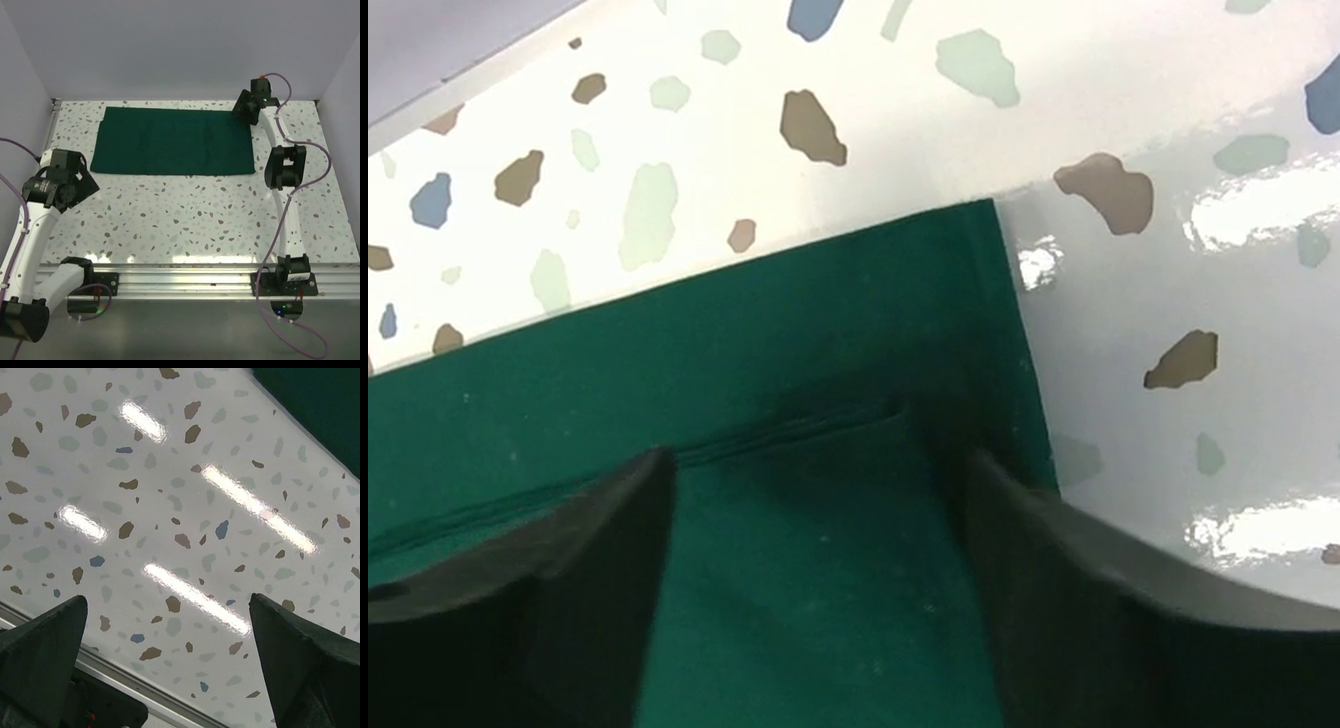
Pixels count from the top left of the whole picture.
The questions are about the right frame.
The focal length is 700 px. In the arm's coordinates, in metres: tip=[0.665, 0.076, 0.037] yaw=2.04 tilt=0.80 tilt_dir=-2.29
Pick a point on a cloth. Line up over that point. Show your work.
Cloth: pixel (775, 529)
Going straight down, the gripper lands at: (837, 450)
Gap right in the picture ≈ -0.017 m
Gap up in the picture ≈ -0.022 m
Picture right, in the arm's axes = (cos(yaw), sin(yaw)) = (cos(2.04), sin(2.04)) = (-0.452, 0.892)
Picture up, in the arm's axes = (-sin(yaw), cos(yaw)) = (-0.892, -0.452)
Move = gap right * picture right + gap up * picture up = -0.017 * (-0.452, 0.892) + (-0.022) * (-0.892, -0.452) = (0.027, -0.005) m
Goal = tip + move = (0.665, 0.076) + (0.027, -0.005) = (0.692, 0.071) m
Distance to move = sqrt(0.027^2 + (-0.005)^2) = 0.027 m
Already lined up (within 0.02 m)? 0.027 >= 0.02, so no
